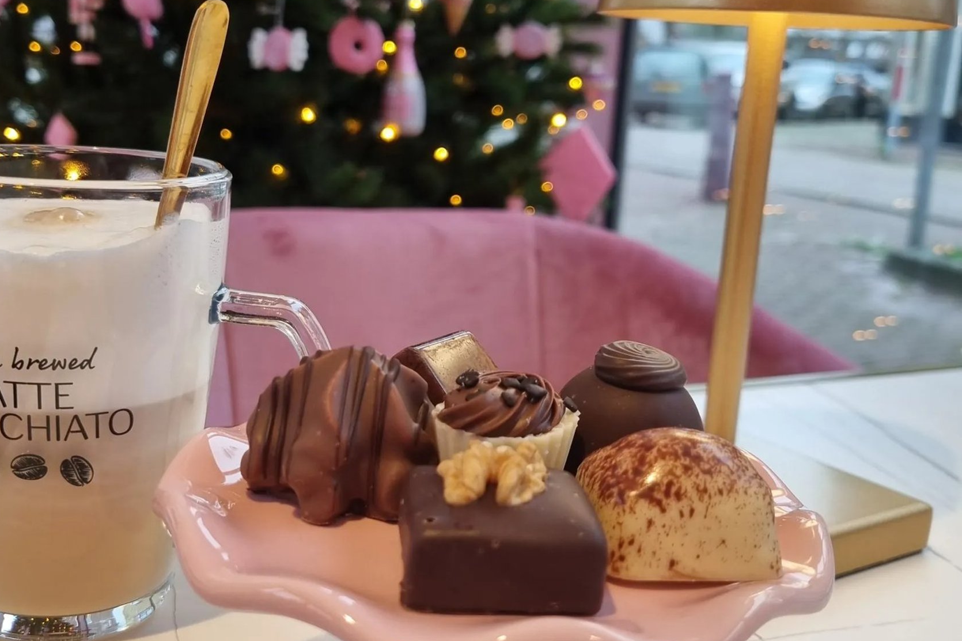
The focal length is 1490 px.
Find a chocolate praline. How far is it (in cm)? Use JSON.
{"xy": [628, 396], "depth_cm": 35.5}
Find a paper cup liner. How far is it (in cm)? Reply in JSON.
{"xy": [544, 440], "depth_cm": 32.3}
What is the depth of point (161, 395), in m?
0.378
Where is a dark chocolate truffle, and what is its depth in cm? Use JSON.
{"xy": [501, 551], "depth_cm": 28.4}
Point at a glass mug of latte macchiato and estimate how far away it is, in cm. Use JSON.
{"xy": [63, 367], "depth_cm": 35.9}
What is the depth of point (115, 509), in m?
0.382
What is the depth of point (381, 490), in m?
0.325
